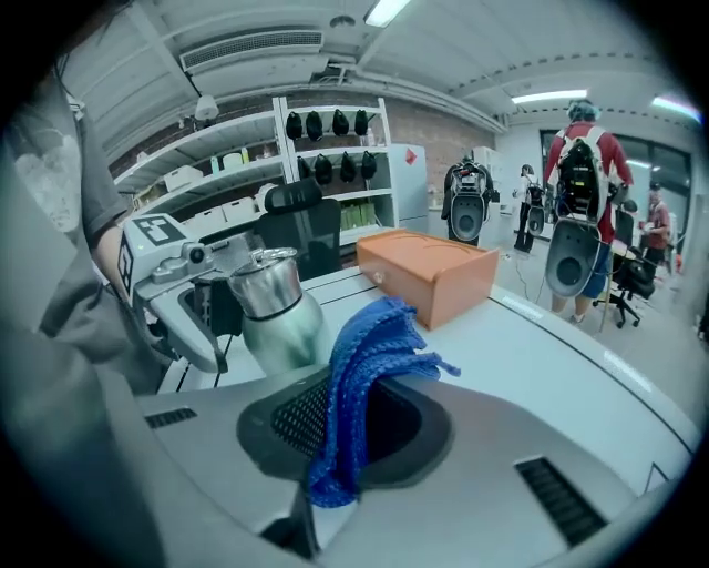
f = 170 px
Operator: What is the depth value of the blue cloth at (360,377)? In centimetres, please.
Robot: about 7.1 centimetres
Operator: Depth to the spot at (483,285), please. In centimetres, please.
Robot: about 21.9 centimetres
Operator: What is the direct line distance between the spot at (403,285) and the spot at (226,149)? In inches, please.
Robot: about 91.8 inches
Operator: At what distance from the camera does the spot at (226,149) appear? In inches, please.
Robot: about 50.9 inches
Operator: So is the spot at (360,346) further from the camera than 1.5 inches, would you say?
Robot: yes
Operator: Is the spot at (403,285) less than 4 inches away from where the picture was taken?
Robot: no
